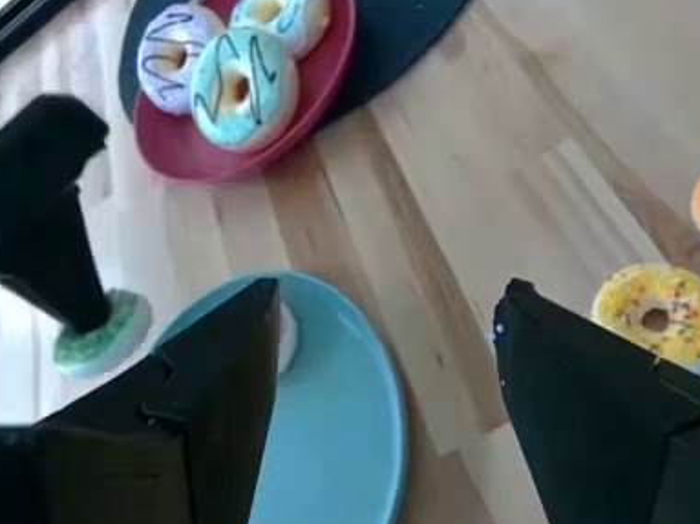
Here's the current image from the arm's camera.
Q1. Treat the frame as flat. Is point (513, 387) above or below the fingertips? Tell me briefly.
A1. Point (513, 387) appears below the fingertips in the frame.

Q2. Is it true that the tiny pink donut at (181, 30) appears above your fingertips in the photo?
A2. Yes.

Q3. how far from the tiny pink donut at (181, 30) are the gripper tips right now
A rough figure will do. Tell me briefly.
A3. My estimate: 16 in.

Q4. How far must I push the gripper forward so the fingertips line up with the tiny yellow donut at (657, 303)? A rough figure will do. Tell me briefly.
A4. It's 5 in.

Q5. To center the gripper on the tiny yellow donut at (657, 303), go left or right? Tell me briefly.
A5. It's right for the tiny yellow donut at (657, 303).

